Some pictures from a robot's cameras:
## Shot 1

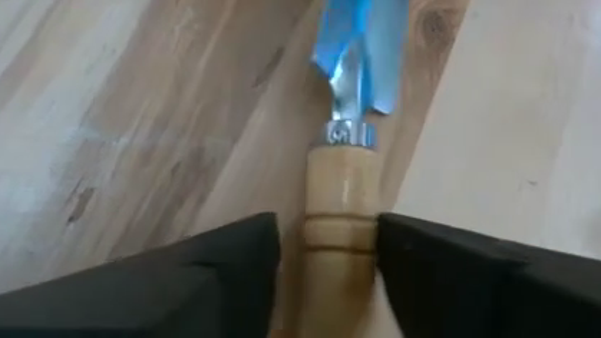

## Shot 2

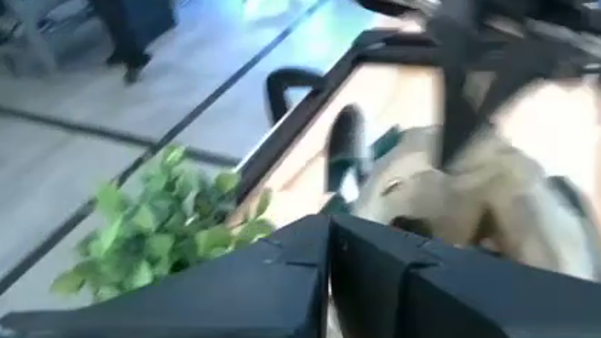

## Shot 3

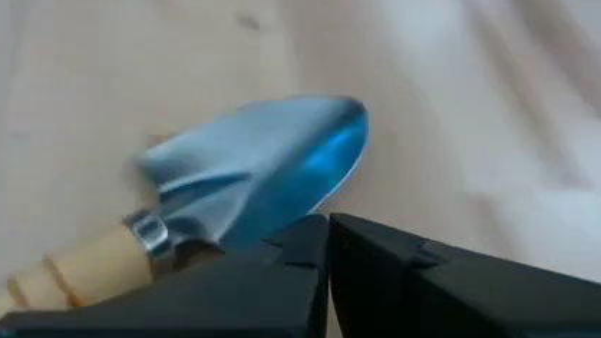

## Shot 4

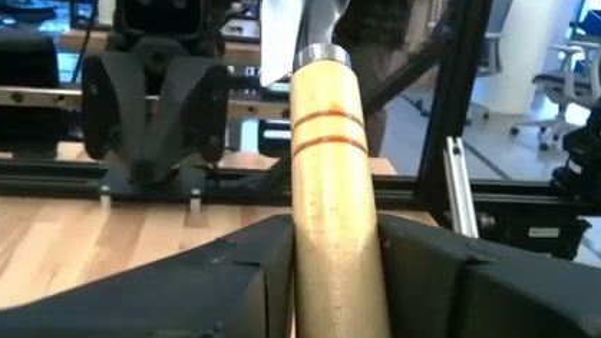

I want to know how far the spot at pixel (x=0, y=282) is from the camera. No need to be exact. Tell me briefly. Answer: That's 41 cm.
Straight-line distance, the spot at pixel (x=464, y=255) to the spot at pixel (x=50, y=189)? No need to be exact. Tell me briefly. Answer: Straight line: 59 cm.
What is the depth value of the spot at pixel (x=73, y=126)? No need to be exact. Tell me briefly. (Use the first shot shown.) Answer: Approximately 9 cm.
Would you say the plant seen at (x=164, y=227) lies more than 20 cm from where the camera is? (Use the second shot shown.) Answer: yes
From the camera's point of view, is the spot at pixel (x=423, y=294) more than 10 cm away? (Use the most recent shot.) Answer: no
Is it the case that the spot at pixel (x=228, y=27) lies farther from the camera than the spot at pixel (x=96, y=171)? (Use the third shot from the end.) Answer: yes
